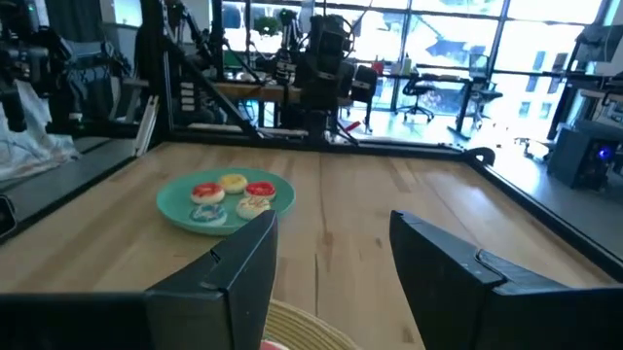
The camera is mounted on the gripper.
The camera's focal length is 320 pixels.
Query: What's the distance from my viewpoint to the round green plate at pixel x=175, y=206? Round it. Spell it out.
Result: Forty-five centimetres
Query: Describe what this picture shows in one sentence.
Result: A robot gripper's two black fingers reach over a wooden table with a green plate of small donut-like items, in a room with large windows.
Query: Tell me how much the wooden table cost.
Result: Can't tell from the photo
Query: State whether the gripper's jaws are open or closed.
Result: Open
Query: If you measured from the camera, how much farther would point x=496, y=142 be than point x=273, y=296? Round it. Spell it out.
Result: Four hundred centimetres
